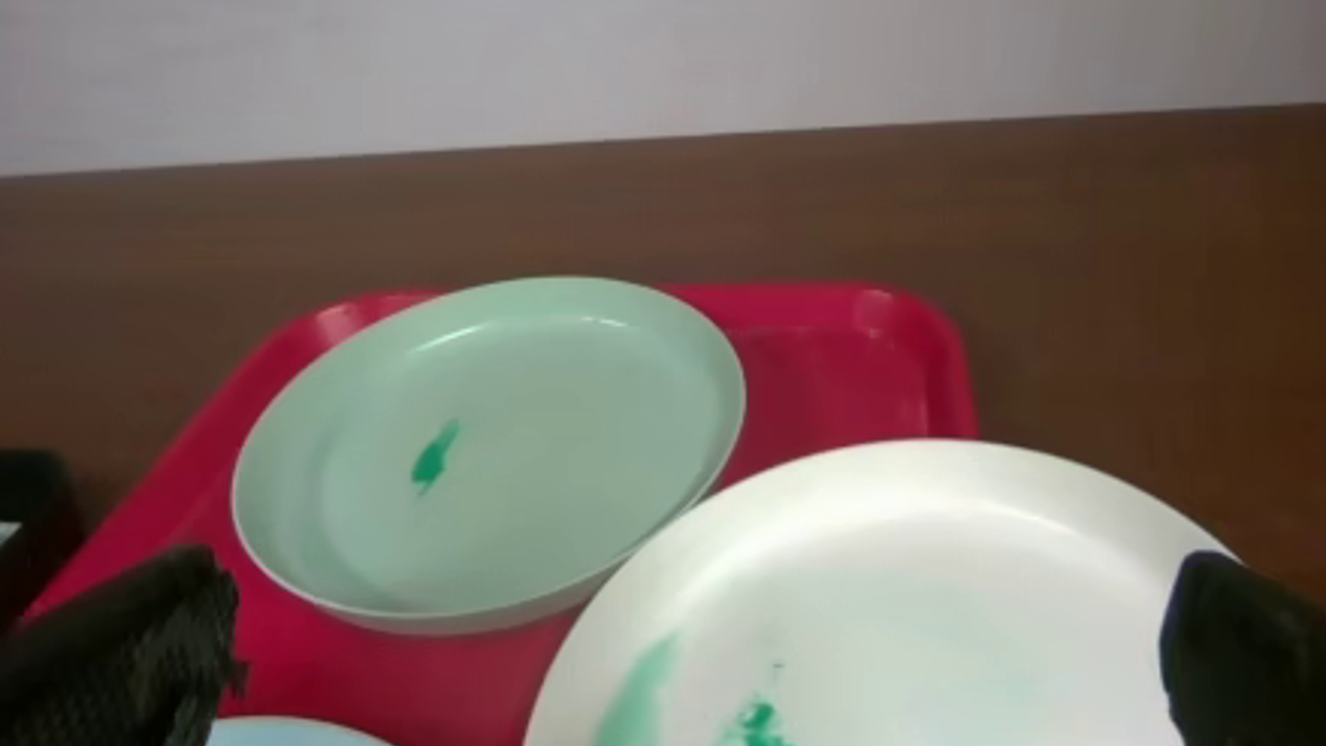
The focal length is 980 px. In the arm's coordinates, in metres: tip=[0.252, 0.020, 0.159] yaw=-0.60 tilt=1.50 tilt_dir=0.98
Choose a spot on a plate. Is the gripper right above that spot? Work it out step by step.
Plate: pixel (481, 448)
Where the gripper would land: below the image
Error right in the image ≈ -0.103 m
Error up in the image ≈ 0.228 m
Image right, in the arm's axes = (cos(yaw), sin(yaw)) = (cos(-0.60), sin(-0.60)) = (0.825, -0.565)
Image up, in the arm's axes = (-sin(yaw), cos(yaw)) = (0.565, 0.825)
Move = error right * image right + error up * image up = -0.103 * (0.825, -0.565) + 0.228 * (0.565, 0.825) = (0.044, 0.246) m
New position = tip + move = (0.252, 0.020) + (0.044, 0.246) = (0.296, 0.266) m
Distance to move = sqrt(0.044^2 + 0.246^2) = 0.250 m
Lined up (within 0.02 m)? 0.250 >= 0.02, so no
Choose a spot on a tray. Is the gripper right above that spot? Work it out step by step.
Tray: pixel (853, 351)
Where the gripper would land: below the image
Error right in the image ≈ 0.047 m
Error up in the image ≈ 0.272 m
Image right, in the arm's axes = (cos(yaw), sin(yaw)) = (cos(-0.60), sin(-0.60)) = (0.825, -0.565)
Image up, in the arm's axes = (-sin(yaw), cos(yaw)) = (0.565, 0.825)
Move = error right * image right + error up * image up = 0.047 * (0.825, -0.565) + 0.272 * (0.565, 0.825) = (0.192, 0.198) m
New position = tip + move = (0.252, 0.020) + (0.192, 0.198) = (0.444, 0.218) m
Distance to move = sqrt(0.192^2 + 0.198^2) = 0.276 m
Lined up (within 0.02 m)? 0.276 >= 0.02, so no
